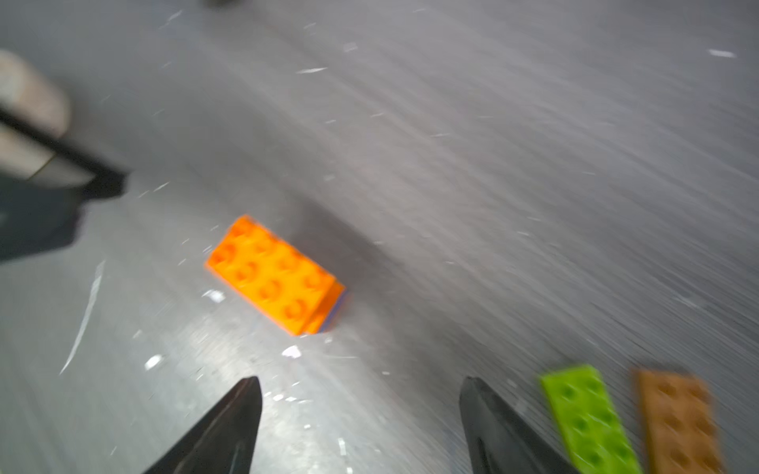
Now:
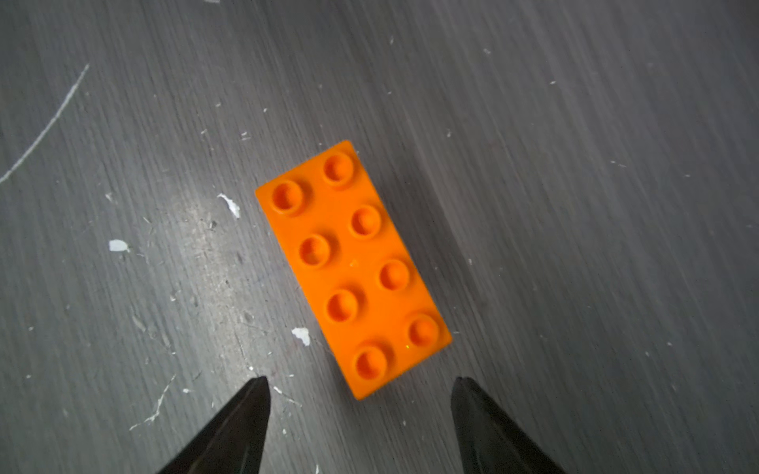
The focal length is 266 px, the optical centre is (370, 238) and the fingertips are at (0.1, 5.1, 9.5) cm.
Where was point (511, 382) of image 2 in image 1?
[442, 303]
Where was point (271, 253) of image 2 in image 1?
[251, 311]
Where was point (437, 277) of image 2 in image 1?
[361, 264]
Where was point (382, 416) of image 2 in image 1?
[367, 375]
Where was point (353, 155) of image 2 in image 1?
[248, 219]
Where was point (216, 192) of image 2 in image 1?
[202, 293]
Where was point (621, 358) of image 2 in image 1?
[508, 246]
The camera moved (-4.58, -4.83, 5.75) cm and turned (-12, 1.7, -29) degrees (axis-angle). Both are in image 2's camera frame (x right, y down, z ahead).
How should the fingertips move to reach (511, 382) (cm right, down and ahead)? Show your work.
Same point in image 1: (442, 303)
Lens distortion: small
With the camera's turn undone = (442, 303) rotated by (12, -1.7, 29) degrees = (406, 271)
Parallax in y = 271 - 382 = -111 px
Pixels from centre = 271 - 238 = 33 px
Depth = (focal length · move down - pixels from centre · move ahead) / parallax = (266 · (-4.83) - 33 · 5.75) / (-111) = (-1284.78 - 189.75) / (-111) = -1474.53 / (-111) = 13.3 cm
Right of the camera ≈ 7.1 cm
Down from the camera ≈ 6.8 cm
Offset = (right, down, depth) - fingertips = (7.1, 6.8, 13.3) - (0.1, 5.1, 9.5) = (7.0, 1.7, 3.8) cm
Between the fingers? no
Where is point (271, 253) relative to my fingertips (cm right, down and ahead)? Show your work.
Same point in image 1: (251, 311)
Lens distortion: small, but non-square pixels can throw off triangulation
Estimated depth ≈ 14.3 cm
Right of the camera = (x - centre x) · depth / focal length = (271 - 370) · 14.3 / 266 = -5.3 cm
Down from the camera = (y - centre y) · depth / focal length = (253 - 238) · 14.3 / 266 = 0.8 cm
Offset = (right, down, depth) - fingertips = (-5.3, 0.8, 14.3) - (0.1, 5.1, 9.5) = (-5.4, -4.3, 4.8) cm
Between the fingers? no
